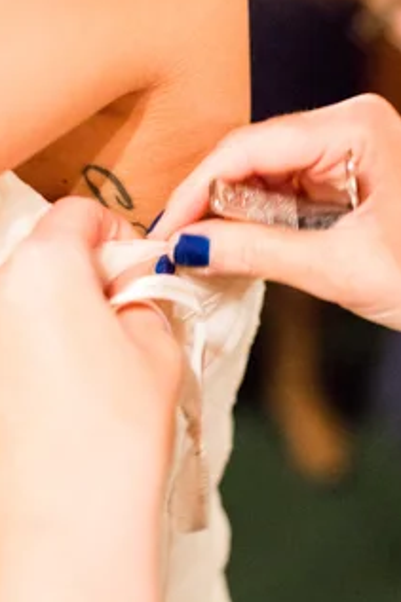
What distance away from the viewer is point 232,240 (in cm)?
66

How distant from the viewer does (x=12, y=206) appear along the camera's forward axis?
2.18 feet

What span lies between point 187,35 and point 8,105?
0.12 m

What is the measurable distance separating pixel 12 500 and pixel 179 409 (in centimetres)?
15

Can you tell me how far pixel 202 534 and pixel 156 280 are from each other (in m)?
0.27

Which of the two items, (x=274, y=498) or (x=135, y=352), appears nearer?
(x=135, y=352)

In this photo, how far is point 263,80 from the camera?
6.33ft

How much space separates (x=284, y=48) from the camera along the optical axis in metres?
1.89

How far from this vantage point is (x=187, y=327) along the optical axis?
2.17 feet

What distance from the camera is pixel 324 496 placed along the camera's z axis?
212cm

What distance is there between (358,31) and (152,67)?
1.32 m

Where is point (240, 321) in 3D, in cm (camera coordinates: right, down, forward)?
(2, 1, 74)

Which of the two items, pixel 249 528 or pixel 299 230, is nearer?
pixel 299 230

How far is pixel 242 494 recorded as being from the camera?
82.7 inches

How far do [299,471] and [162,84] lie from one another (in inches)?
62.1

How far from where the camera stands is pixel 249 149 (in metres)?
0.68

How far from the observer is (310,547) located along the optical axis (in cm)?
200

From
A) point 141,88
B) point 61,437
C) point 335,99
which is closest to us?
point 61,437

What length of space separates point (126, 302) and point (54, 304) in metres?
0.05

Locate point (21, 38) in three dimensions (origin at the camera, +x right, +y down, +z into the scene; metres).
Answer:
(-0.08, -0.12, 0.56)

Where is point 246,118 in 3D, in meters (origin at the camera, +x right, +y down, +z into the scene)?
(0.03, -0.11, 0.75)

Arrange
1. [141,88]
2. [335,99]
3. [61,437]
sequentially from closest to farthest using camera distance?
[61,437]
[141,88]
[335,99]

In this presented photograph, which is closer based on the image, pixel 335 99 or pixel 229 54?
pixel 229 54
